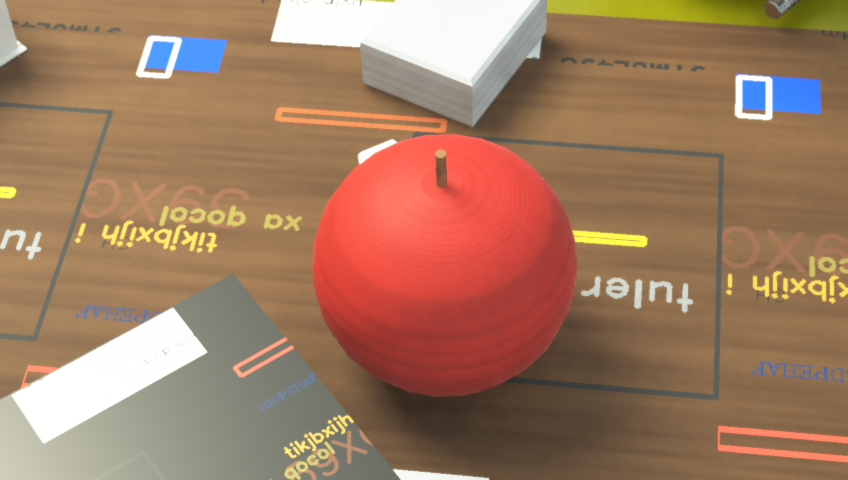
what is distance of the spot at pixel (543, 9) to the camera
48.8 centimeters
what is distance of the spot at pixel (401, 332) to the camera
38.1 centimeters
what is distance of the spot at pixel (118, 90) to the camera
48.9 centimeters
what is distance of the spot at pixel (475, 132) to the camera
47.4 centimeters
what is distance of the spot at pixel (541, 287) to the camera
38.5 centimeters
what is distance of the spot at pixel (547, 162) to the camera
46.6 centimeters
